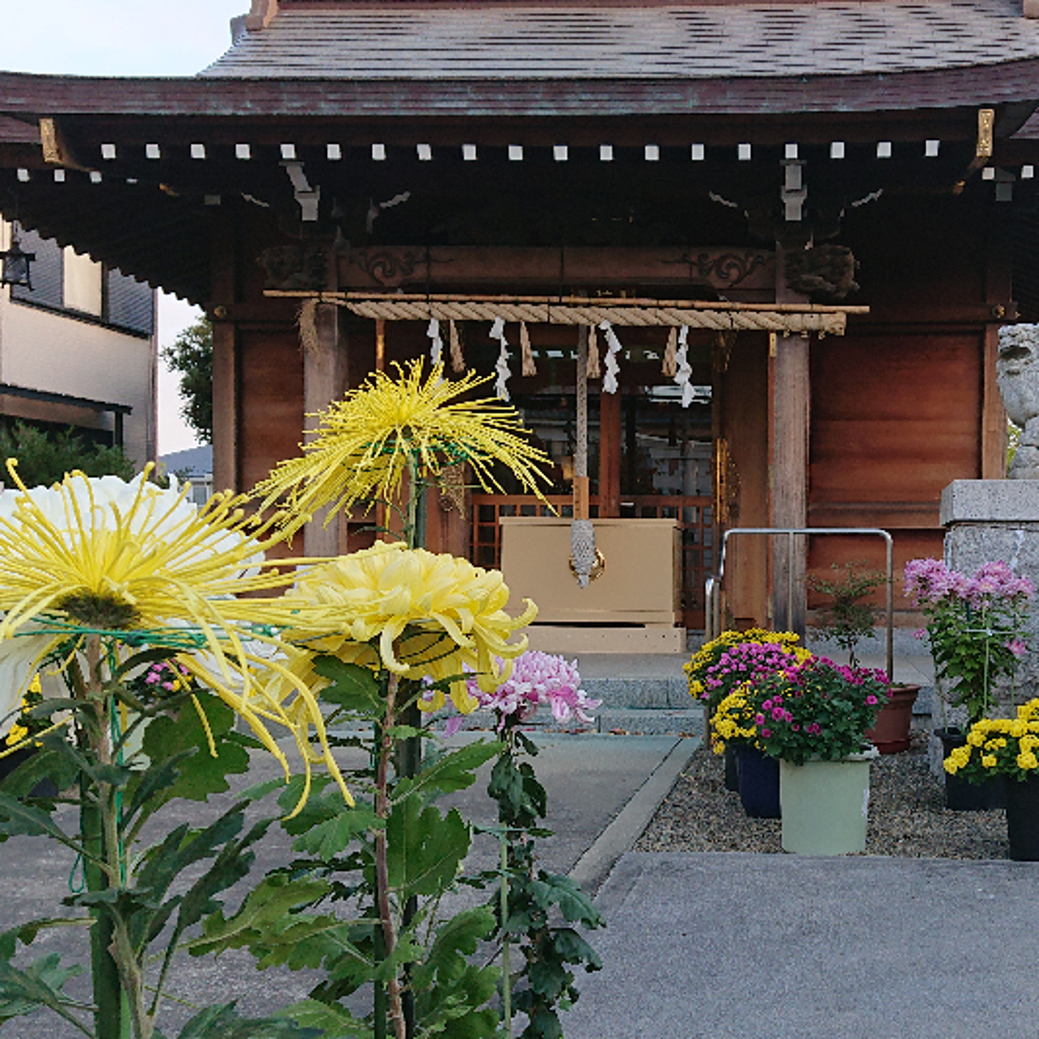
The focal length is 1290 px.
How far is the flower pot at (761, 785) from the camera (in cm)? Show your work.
Edge pixels: (753, 746), (755, 818)
Physical size ≈ 35.0 cm
Size in pixels = √((755 − 753)² + (818 − 746)²) = 72 px
Distance from the camera = focal length × physical size / size in pixels = 1290 × 35.0 / 72 = 627.1 cm
